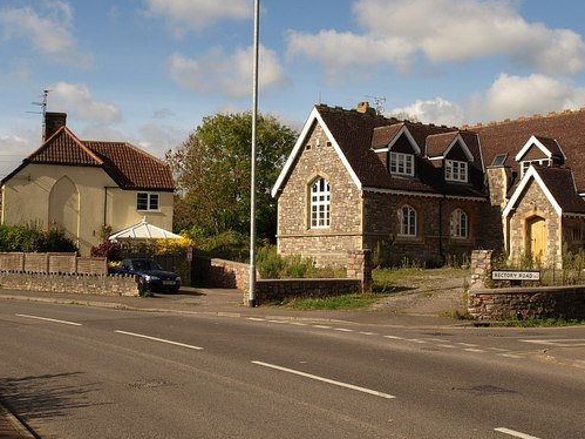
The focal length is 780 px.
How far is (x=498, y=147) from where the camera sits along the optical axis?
44490 millimetres

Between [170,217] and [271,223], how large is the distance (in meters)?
13.6

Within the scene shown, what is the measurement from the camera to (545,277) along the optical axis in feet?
84.7

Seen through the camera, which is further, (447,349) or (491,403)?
(447,349)

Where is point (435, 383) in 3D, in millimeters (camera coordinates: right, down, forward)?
(1986, 2270, 10832)

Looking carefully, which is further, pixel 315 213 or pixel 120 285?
pixel 315 213

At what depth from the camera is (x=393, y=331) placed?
18.8 meters

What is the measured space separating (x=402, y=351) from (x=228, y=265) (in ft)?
74.3

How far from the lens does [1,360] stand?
1324cm

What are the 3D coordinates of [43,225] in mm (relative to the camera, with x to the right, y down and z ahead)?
(-14979, 381, 47757)

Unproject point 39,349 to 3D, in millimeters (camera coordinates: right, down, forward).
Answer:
(-4641, 2374, 14574)

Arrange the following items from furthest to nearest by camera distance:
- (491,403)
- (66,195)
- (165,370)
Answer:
1. (66,195)
2. (165,370)
3. (491,403)

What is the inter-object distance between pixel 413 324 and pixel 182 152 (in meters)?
47.6

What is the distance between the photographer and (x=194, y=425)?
26.8 feet

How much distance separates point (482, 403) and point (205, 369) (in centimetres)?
439

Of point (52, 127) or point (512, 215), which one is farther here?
point (52, 127)

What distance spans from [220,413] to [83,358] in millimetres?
5280

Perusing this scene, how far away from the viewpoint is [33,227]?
4430 centimetres

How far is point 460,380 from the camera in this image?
437 inches

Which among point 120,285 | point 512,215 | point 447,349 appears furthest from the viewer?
point 512,215

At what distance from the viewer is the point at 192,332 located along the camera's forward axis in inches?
689

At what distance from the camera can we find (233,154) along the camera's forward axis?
64.8 metres

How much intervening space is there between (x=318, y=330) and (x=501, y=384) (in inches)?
316
